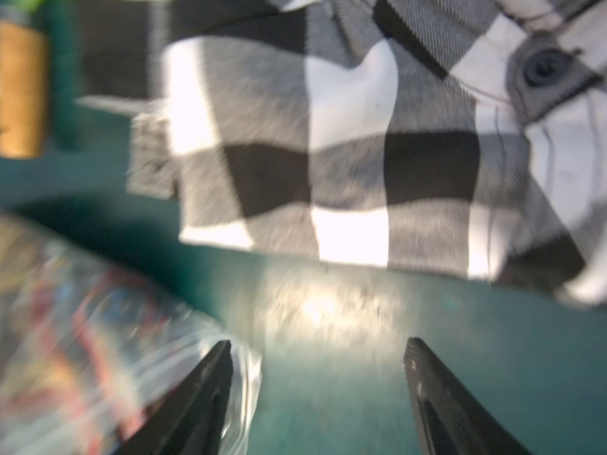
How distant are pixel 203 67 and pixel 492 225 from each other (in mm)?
151

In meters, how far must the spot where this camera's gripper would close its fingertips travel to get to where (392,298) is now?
0.075

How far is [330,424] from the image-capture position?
0.196 m

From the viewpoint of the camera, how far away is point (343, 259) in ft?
0.448

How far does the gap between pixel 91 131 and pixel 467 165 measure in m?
0.241

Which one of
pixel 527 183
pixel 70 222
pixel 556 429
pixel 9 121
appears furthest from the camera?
pixel 70 222

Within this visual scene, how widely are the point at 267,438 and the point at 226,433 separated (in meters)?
0.035

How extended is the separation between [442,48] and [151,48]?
163mm

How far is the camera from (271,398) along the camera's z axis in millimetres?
206

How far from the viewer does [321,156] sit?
127mm

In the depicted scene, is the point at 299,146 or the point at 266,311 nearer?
the point at 299,146

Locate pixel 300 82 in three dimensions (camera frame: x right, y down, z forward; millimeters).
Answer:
(-1, -65, 120)

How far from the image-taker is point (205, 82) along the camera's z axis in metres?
0.122

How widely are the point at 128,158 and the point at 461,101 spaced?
0.209 meters

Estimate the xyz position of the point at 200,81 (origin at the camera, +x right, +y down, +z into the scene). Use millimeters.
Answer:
(-49, -66, 122)

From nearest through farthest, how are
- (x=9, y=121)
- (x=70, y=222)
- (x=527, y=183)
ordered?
(x=527, y=183) < (x=9, y=121) < (x=70, y=222)

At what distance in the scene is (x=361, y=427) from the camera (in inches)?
7.40

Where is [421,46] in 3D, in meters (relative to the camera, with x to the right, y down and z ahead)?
(0.054, -0.077, 0.111)

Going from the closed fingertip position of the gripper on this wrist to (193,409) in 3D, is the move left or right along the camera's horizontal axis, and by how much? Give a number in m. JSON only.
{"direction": "left", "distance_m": 0.036}

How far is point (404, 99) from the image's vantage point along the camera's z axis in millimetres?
118

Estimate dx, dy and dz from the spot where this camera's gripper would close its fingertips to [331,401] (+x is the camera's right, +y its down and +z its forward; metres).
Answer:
(0.017, 0.070, 0.092)

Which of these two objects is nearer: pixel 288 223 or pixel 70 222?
pixel 288 223

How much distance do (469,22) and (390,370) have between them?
0.590 feet

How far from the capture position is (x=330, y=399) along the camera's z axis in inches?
7.45

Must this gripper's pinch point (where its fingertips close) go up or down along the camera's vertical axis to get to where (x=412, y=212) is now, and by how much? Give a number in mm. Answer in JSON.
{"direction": "up", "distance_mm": 54}

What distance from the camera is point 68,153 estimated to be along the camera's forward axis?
19.9cm

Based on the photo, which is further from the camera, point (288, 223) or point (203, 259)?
point (203, 259)
